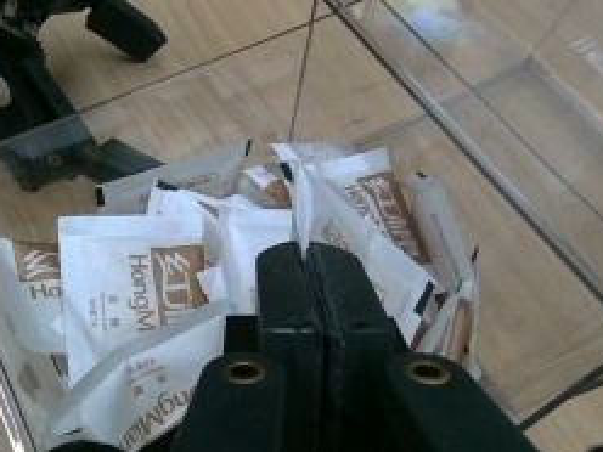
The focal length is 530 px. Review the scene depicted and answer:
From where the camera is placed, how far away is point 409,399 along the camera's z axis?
67 millimetres

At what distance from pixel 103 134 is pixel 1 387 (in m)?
0.09

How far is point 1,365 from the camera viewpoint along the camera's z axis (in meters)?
0.13

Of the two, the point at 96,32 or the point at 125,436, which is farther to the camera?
the point at 96,32

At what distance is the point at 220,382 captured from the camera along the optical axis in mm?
69

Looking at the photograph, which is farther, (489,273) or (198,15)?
(198,15)

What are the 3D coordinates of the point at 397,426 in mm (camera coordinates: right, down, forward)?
(12, 25, 67)

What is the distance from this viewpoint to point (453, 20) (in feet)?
0.93

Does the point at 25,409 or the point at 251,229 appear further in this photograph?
the point at 251,229

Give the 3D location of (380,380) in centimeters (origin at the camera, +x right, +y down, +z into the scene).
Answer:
(1.1, 2.2, 7.4)

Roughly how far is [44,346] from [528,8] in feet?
1.01

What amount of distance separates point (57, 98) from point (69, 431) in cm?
14.6

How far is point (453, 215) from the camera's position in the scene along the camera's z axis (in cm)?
19.2

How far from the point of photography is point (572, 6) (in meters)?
0.32

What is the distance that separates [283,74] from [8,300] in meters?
0.13

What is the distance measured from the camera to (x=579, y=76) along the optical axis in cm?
33.7

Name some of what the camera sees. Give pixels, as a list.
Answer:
- box (533,144)

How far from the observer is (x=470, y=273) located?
18.6 centimetres
